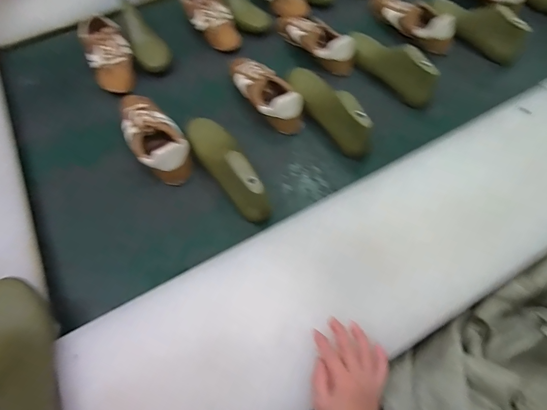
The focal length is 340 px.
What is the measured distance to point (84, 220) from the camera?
0.592 metres

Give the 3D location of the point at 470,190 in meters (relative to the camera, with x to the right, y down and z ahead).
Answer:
(0.318, -0.024, 0.577)

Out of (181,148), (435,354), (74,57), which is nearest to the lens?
(435,354)

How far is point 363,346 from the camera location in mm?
457

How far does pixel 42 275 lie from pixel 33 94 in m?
0.465

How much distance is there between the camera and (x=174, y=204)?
2.135 ft

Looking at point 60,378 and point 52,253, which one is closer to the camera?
point 60,378

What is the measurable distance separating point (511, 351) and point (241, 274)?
0.438 m

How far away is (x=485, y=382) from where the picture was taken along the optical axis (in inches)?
20.02

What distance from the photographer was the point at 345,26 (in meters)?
1.048

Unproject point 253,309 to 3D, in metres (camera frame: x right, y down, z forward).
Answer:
(-0.031, 0.156, 0.518)

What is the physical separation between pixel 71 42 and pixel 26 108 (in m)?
0.231

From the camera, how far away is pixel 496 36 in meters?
0.866

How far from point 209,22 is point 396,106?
534 mm

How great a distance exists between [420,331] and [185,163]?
0.492 metres

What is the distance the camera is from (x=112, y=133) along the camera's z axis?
746 millimetres

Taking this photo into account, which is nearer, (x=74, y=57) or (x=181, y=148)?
(x=181, y=148)

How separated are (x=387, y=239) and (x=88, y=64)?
2.607ft

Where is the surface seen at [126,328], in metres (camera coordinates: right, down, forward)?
(-0.211, 0.177, 0.483)

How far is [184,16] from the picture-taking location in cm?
91.0

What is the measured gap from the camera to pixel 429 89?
741 millimetres

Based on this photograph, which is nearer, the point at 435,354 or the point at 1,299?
the point at 1,299

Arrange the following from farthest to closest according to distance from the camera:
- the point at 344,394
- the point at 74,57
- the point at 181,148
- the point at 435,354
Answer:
the point at 74,57, the point at 181,148, the point at 435,354, the point at 344,394
